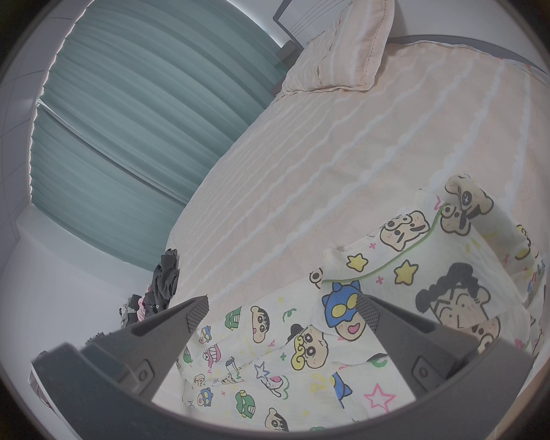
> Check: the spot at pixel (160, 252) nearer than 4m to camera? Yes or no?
yes
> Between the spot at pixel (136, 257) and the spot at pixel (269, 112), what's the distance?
2.571m
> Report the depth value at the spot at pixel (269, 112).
0.788m
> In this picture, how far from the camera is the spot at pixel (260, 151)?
0.536m
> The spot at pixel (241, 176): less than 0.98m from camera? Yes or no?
yes
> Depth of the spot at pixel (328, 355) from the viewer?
0.099m
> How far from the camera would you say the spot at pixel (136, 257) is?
1.835m
